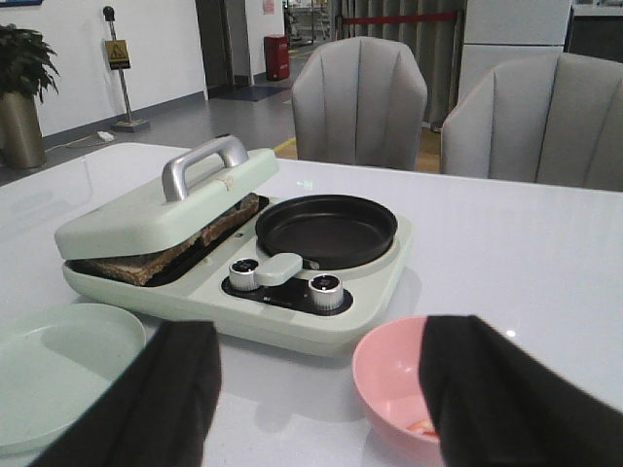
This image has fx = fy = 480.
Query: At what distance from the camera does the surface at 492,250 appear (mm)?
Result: 641 millimeters
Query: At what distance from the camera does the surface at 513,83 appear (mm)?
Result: 1243 millimeters
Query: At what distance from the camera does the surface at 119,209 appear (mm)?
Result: 517 millimeters
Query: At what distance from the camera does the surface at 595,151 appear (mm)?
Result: 1158 millimeters
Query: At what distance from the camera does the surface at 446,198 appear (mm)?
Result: 802 millimeters
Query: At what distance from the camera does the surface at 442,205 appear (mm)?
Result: 778 millimeters
